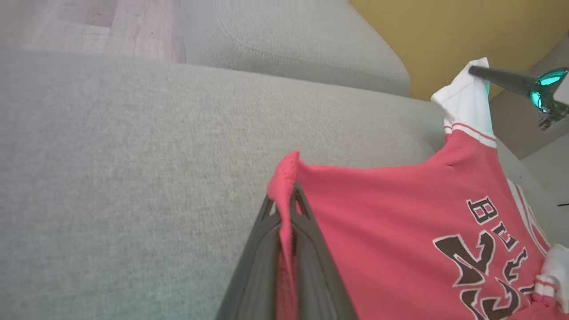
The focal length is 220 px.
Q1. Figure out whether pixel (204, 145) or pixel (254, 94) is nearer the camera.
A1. pixel (204, 145)

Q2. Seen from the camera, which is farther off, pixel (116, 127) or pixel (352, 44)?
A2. pixel (352, 44)

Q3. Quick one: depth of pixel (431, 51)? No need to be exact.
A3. 0.60 meters

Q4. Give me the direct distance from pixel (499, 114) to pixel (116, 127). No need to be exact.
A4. 1.03 meters

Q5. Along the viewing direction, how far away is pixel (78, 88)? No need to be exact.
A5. 0.17 meters

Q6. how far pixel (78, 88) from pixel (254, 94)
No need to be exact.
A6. 0.15 meters

